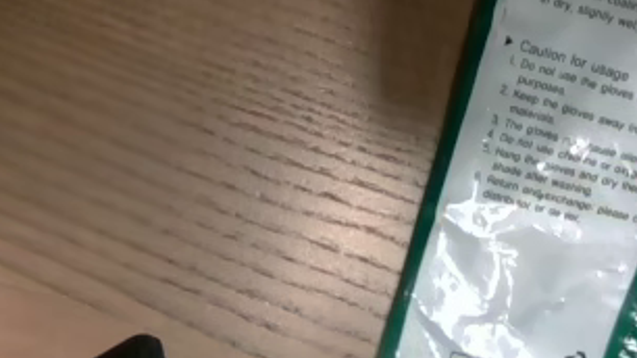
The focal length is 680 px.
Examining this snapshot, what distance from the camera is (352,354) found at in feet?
0.61

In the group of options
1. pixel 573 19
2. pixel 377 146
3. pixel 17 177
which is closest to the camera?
pixel 573 19

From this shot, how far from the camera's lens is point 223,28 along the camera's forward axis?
16.9 cm

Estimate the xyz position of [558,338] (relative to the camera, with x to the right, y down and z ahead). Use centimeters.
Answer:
(5.8, 3.9, 15.8)

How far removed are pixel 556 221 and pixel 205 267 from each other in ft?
0.31

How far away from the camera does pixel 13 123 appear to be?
7.56 inches

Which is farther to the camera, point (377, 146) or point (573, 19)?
point (377, 146)

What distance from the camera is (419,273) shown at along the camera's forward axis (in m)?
0.17

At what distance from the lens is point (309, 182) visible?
0.572 ft

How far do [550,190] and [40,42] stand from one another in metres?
0.13

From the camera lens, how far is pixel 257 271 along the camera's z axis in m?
0.19

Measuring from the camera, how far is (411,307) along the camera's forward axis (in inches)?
6.61

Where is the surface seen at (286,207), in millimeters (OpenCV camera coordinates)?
(-7, 7, 178)

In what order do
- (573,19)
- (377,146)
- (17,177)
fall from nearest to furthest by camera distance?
(573,19), (377,146), (17,177)

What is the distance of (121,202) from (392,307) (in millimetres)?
77

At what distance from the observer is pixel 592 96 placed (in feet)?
0.46

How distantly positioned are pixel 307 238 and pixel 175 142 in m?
0.04

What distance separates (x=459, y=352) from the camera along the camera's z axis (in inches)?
6.57

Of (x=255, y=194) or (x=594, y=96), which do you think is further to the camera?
(x=255, y=194)

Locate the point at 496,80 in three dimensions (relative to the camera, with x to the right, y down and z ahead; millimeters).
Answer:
(40, -22, 145)

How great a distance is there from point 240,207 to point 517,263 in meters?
0.07

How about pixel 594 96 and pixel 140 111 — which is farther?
pixel 140 111

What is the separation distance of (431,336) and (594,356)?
40mm
